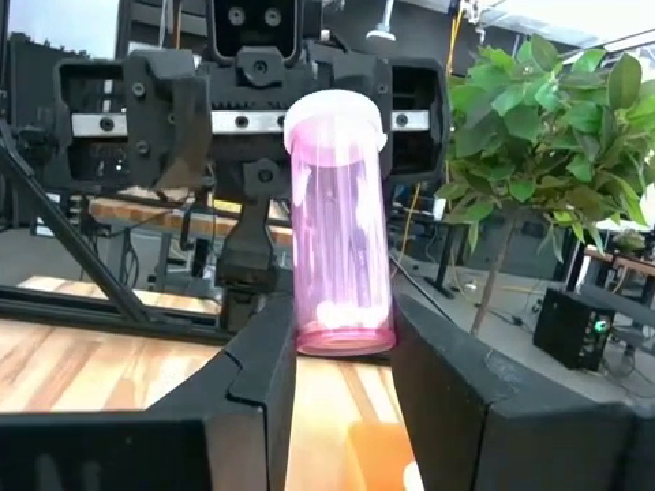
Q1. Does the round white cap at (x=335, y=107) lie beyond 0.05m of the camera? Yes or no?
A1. yes

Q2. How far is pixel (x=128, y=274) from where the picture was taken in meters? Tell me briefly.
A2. I'd say 1.7m.

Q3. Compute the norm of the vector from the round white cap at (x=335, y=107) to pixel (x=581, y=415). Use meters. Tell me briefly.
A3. Best guess: 0.1m.

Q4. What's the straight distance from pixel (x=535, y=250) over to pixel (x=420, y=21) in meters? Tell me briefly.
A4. Roughly 2.7m in a straight line.

